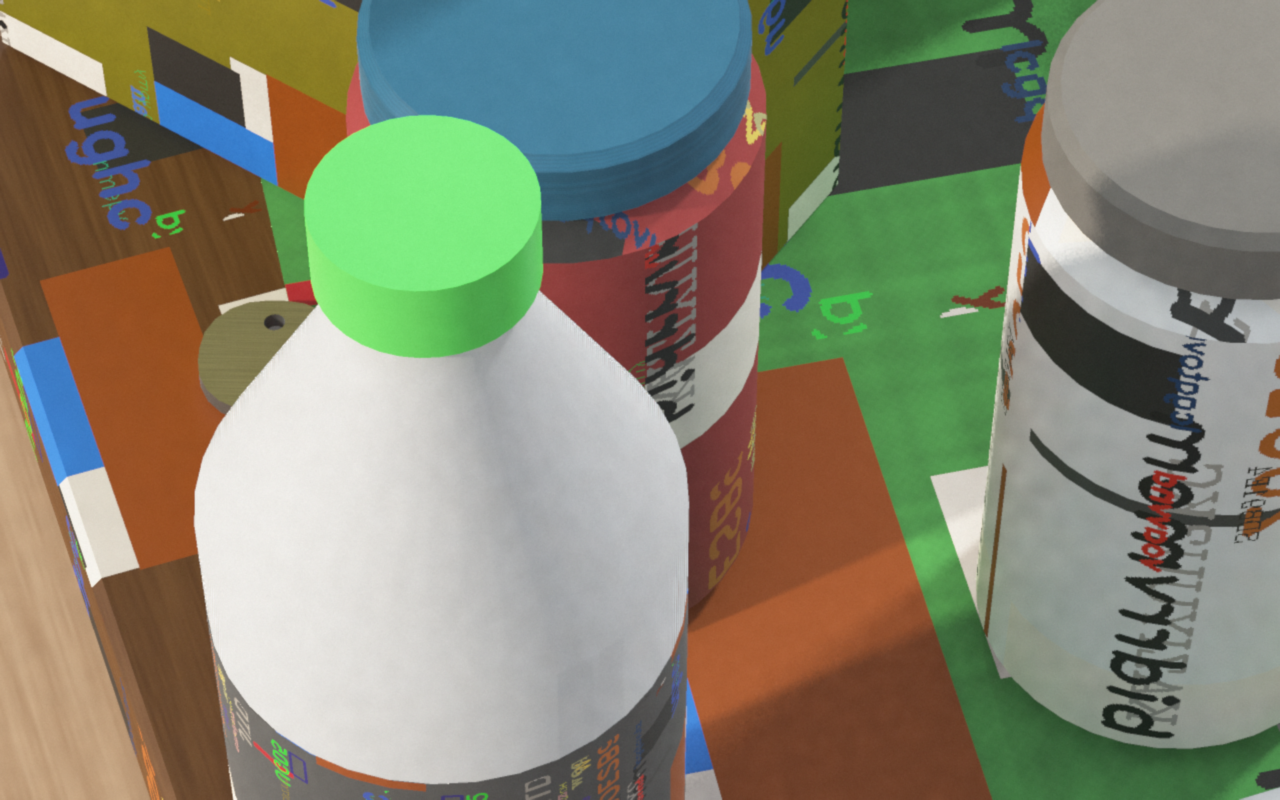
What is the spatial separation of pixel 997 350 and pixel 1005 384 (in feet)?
0.318

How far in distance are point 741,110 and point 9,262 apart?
0.195m

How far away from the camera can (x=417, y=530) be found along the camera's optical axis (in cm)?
51.6

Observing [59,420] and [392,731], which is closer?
[392,731]

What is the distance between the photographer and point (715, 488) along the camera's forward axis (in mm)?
681

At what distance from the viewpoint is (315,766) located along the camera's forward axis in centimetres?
54.6

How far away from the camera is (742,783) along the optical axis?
0.685 metres

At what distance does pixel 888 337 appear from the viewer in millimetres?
749

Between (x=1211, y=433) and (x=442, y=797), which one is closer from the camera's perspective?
(x=442, y=797)

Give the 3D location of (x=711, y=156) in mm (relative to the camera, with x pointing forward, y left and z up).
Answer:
(619, -11, 38)

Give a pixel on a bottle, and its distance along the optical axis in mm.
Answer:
(443, 511), 515 mm

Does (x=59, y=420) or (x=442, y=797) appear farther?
(x=59, y=420)

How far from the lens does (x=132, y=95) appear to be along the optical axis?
781mm

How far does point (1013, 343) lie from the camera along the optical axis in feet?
2.097

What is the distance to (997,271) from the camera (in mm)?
759

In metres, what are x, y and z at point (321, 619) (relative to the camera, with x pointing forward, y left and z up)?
(0.525, 0.042, -0.029)

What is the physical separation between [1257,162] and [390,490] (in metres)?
0.156

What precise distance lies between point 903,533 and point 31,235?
181 mm
